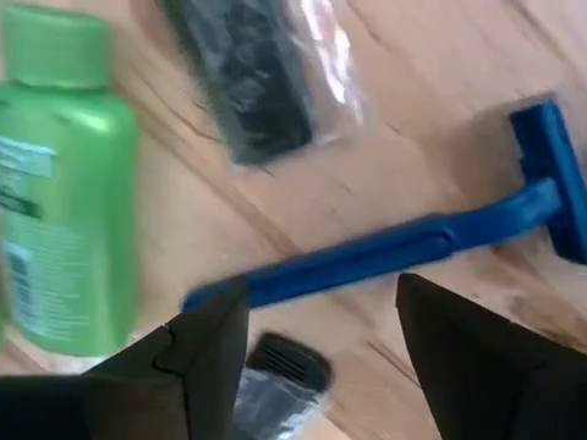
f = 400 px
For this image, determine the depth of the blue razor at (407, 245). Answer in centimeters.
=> 9.7 centimeters
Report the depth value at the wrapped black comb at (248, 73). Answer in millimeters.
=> 94 millimeters
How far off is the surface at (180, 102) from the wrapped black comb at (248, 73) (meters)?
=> 0.025 meters
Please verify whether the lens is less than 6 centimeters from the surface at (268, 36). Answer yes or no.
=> no
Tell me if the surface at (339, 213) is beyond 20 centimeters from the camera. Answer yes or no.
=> no
